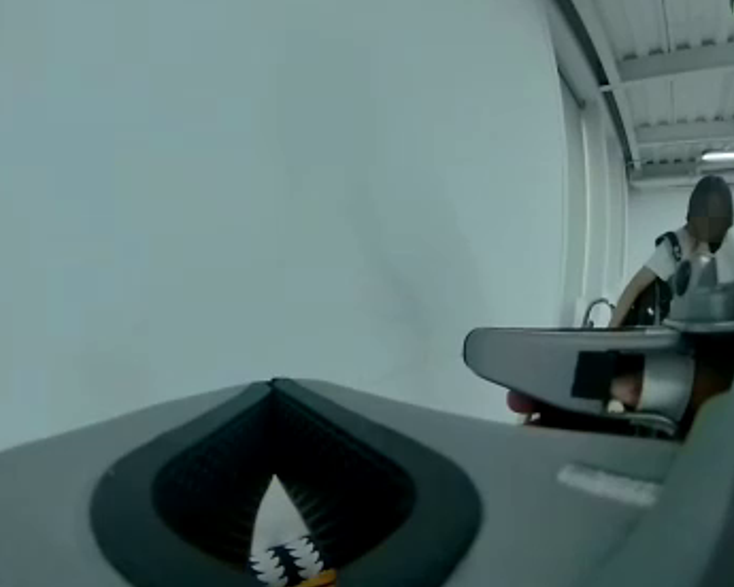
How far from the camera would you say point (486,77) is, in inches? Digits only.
28.0
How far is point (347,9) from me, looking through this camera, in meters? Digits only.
0.383
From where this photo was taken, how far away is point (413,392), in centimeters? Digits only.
62.5
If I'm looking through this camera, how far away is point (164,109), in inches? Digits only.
9.3
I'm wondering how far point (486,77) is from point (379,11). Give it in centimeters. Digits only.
39.5
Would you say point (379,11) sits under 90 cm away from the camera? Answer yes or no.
Yes
